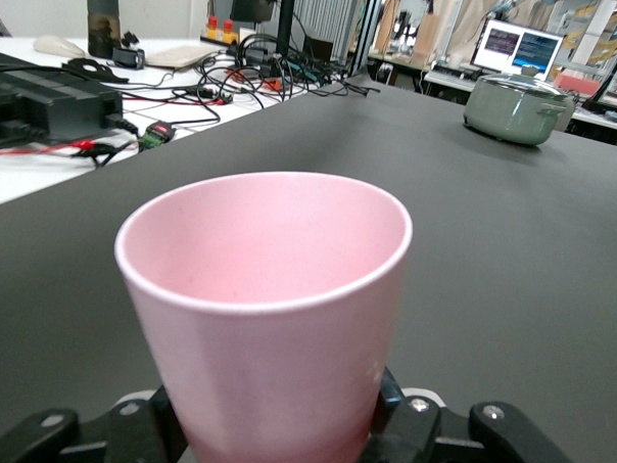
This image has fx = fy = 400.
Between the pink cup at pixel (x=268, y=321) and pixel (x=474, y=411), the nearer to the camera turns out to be the pink cup at pixel (x=268, y=321).
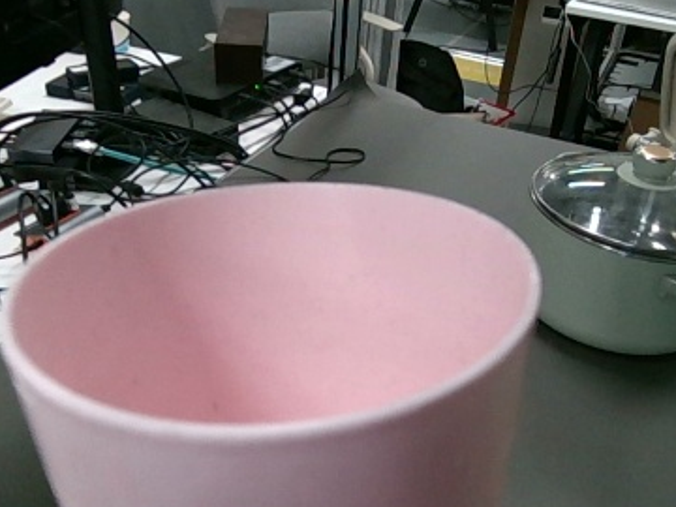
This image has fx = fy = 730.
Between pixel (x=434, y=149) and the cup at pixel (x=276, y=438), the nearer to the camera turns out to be the cup at pixel (x=276, y=438).
